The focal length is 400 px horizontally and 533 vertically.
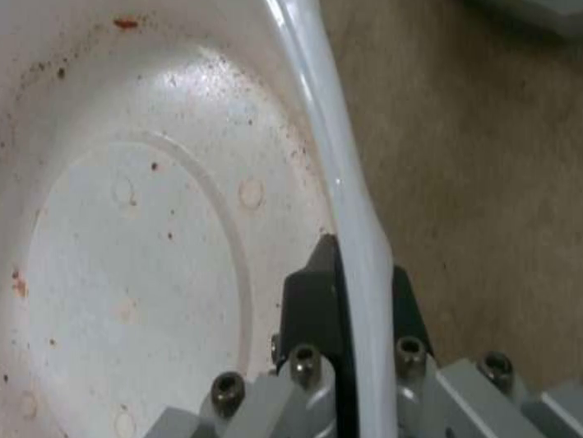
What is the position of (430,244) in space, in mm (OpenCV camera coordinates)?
(229, 32, 654)

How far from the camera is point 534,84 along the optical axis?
1.913 feet

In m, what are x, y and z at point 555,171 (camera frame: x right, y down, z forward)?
(0.386, -0.052, 0.573)

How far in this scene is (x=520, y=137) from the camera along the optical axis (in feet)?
1.94

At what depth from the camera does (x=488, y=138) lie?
61.3 centimetres

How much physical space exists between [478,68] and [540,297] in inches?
10.91

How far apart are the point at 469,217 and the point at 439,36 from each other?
224mm

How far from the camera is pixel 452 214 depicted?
25.11 inches

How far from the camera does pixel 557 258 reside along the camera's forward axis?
0.57 metres

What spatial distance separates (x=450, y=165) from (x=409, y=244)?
0.383ft

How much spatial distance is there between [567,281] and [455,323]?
0.17m

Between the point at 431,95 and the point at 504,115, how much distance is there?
11.3 cm

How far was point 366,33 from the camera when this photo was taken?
70.0cm

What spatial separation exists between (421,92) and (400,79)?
0.133 feet

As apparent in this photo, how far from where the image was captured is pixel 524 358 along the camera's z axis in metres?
0.59

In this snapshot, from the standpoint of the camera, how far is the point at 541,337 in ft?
1.92

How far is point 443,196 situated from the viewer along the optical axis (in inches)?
25.33

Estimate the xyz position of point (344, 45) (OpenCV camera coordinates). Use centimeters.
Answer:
(9.6, -23.0, 71.6)
